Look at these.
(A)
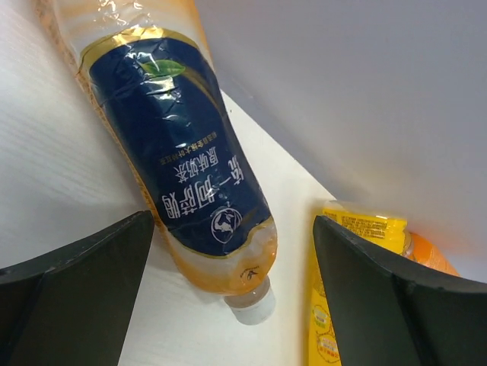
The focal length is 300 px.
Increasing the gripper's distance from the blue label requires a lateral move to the right.
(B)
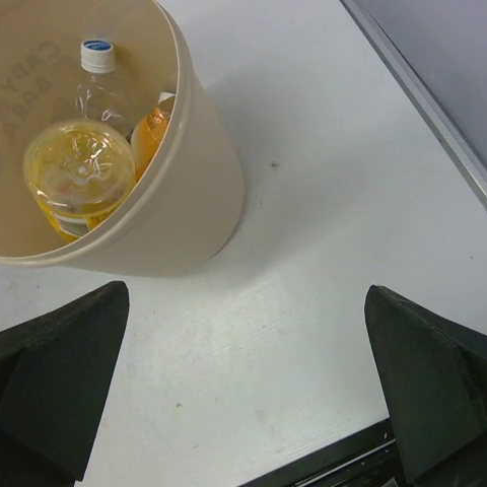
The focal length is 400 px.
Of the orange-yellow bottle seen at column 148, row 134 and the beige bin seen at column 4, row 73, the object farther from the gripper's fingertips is the beige bin.
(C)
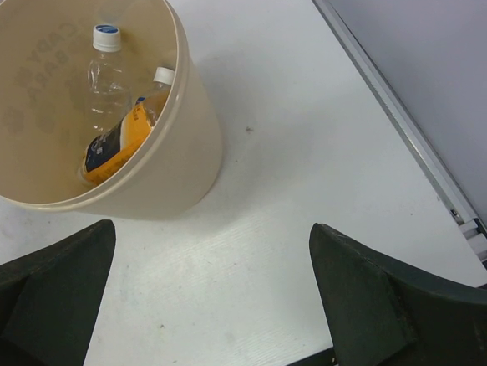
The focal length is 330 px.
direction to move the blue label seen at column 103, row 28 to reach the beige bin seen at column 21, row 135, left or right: left
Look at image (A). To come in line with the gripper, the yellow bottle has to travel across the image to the right.
